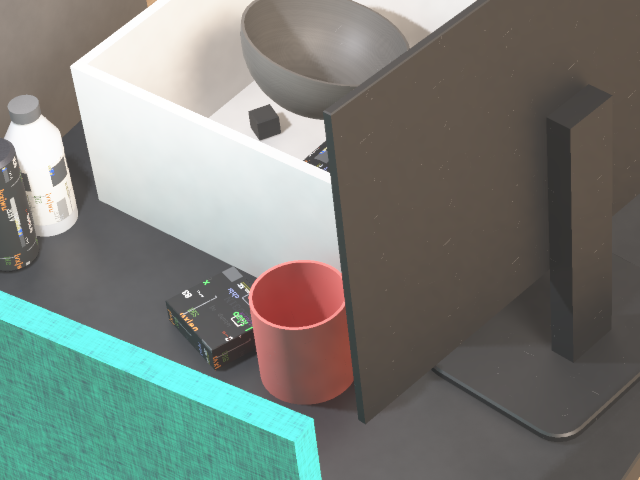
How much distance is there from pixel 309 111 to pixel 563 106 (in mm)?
322

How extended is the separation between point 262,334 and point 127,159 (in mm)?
287

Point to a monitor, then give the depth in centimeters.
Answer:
(495, 208), 169.3 centimeters

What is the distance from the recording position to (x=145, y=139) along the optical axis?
197.4 centimetres

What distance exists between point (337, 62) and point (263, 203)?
0.209m

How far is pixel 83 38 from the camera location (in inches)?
98.13

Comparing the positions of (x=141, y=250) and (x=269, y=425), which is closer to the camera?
(x=269, y=425)

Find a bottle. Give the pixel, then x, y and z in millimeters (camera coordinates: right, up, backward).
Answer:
(42, 167), at (-269, 70, -2005)

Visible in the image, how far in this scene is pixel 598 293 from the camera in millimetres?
1832

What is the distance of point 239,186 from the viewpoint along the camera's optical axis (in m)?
1.916

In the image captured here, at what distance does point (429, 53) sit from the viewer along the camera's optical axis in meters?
1.529

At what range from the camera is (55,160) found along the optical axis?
6.599 ft

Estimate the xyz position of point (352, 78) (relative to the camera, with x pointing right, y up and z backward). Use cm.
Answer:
(3.2, 15.9, -203.4)

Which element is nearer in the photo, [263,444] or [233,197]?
[263,444]

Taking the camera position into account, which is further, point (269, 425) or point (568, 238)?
point (568, 238)

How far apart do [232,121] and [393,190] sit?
0.619m

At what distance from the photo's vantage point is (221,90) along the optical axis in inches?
85.64

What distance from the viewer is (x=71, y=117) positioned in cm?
252.2

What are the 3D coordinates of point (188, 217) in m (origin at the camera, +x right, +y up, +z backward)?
(-0.127, 0.022, -2.006)
